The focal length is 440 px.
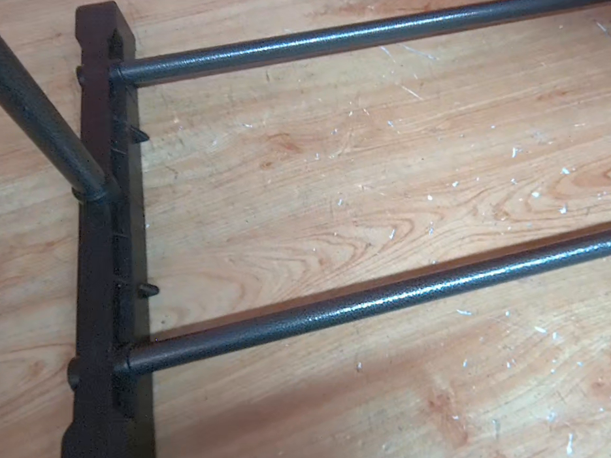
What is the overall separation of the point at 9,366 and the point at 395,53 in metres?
0.296

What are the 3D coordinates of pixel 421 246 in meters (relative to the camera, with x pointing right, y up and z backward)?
(0.067, -0.010, -0.244)

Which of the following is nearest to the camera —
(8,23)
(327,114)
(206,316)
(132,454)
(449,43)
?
(132,454)

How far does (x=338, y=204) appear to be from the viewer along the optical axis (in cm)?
26.6

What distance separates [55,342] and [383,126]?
220 mm

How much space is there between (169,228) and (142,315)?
5.5 centimetres

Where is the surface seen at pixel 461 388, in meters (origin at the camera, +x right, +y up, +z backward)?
(0.076, -0.073, -0.200)

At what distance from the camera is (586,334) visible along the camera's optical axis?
8.06 inches

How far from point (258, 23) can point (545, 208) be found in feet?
0.814

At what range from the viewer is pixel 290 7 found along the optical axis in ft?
1.209

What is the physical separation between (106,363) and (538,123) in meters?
0.281

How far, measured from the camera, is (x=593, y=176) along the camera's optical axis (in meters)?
0.254

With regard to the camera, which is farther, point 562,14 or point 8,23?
point 8,23

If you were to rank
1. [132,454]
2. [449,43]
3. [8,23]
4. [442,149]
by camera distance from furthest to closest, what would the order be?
[8,23]
[449,43]
[442,149]
[132,454]

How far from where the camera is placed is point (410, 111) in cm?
29.9

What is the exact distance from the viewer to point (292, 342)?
225 mm

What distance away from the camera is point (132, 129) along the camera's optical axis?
0.299 metres

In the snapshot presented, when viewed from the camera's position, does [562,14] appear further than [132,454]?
Yes

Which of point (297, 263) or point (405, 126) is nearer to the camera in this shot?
point (297, 263)

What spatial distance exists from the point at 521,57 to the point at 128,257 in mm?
288

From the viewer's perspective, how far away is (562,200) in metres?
0.248

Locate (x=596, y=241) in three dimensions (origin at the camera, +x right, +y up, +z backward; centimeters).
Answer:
(15.6, -0.6, -21.6)

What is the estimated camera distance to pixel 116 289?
0.229 m
